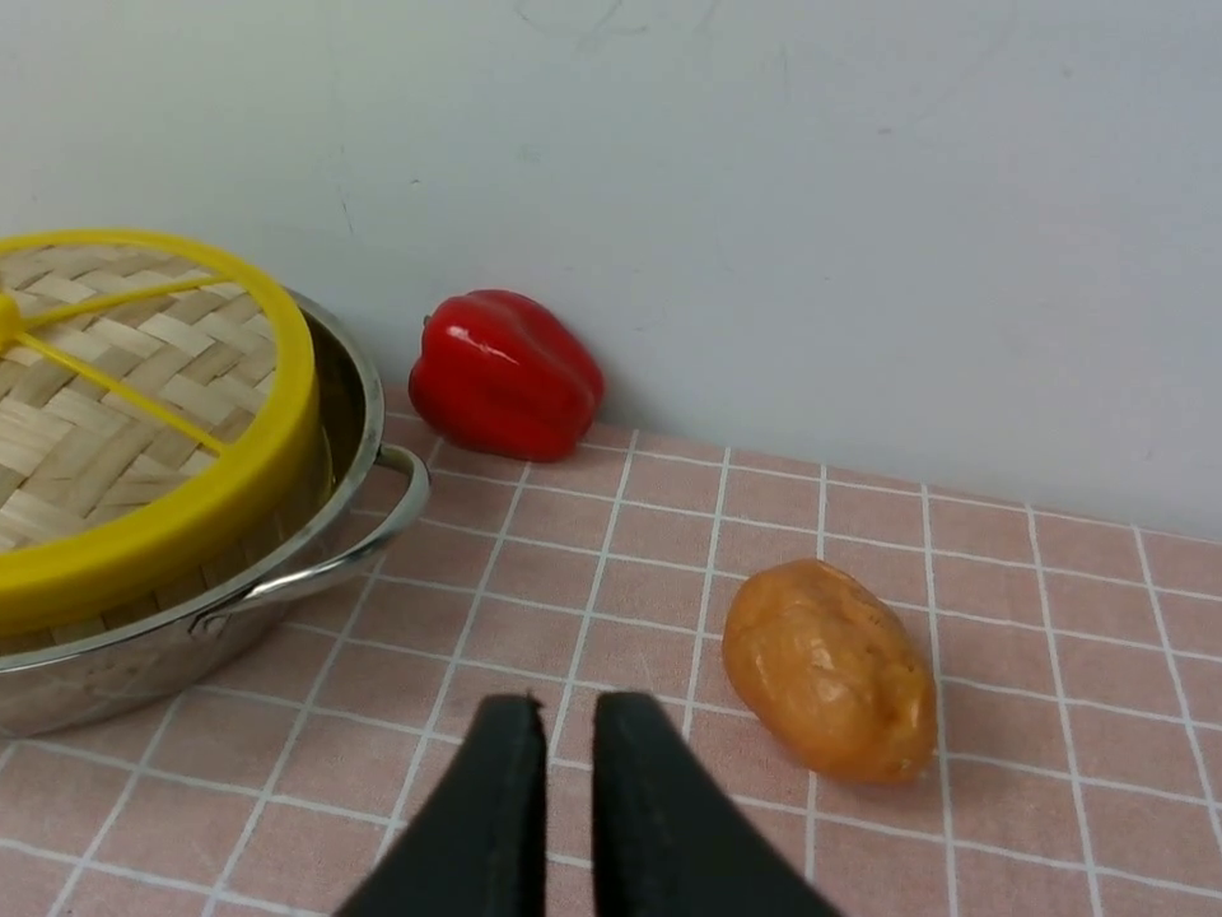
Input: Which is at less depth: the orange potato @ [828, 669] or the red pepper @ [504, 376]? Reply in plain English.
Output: It looks like the orange potato is nearer.
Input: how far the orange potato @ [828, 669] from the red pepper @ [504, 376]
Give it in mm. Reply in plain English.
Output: I get 211 mm.
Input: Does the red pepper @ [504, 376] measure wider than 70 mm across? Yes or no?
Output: Yes
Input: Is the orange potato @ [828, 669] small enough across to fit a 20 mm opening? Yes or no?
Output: No
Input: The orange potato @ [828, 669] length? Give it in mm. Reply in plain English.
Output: Estimated 91 mm.
